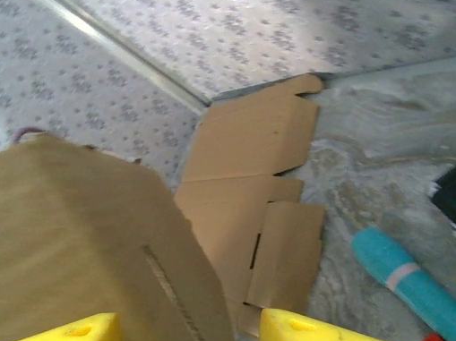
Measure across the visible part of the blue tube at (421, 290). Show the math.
Physical size ≈ 3.2 cm
Edges: (408, 305), (431, 279)
Size in the image = sqrt((431 - 408)^2 + (305 - 279)^2) = 35 px
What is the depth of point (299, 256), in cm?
48.1
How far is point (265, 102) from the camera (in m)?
0.685
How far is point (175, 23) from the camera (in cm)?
66.1
